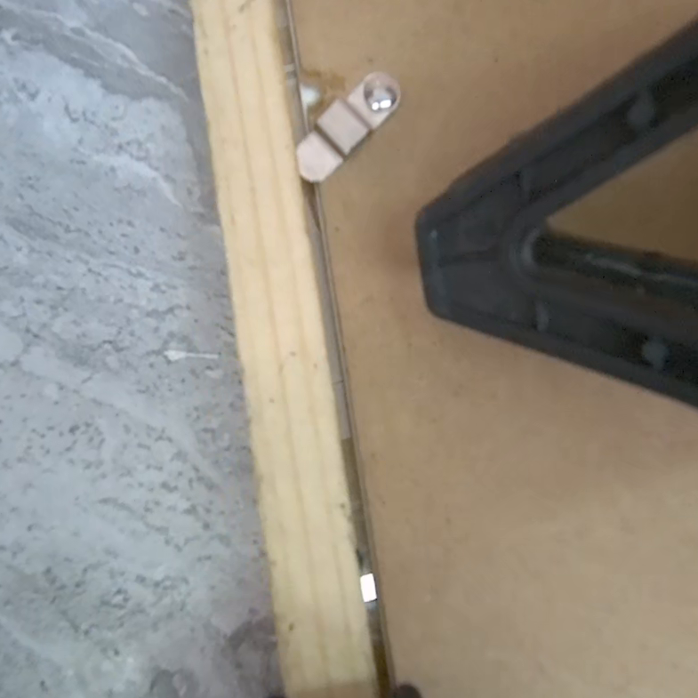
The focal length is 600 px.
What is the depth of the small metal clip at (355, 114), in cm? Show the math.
Actual size ≈ 2.4 cm
Endpoints: (299, 169), (392, 78)
Size in pixels = √((392 - 299)² + (169 - 78)²) = 130 px
Depth = focal length × actual size / size in pixels = 600 × 2.4 / 130 = 11.1 cm
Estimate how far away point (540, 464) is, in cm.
10.6
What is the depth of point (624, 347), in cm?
7.7
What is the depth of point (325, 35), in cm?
11.1
